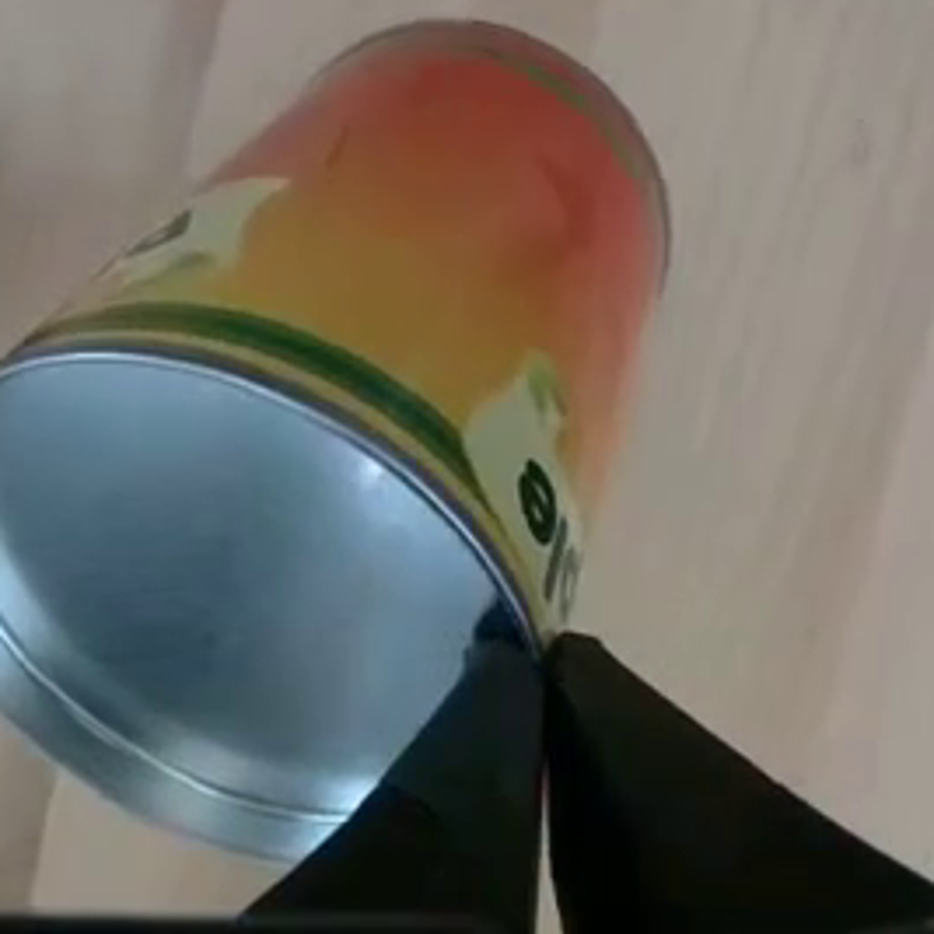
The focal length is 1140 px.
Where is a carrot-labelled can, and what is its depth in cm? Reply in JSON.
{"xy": [257, 477], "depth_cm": 11.9}
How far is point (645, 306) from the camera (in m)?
0.157
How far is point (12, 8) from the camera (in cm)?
24.9
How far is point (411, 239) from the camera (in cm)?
11.5
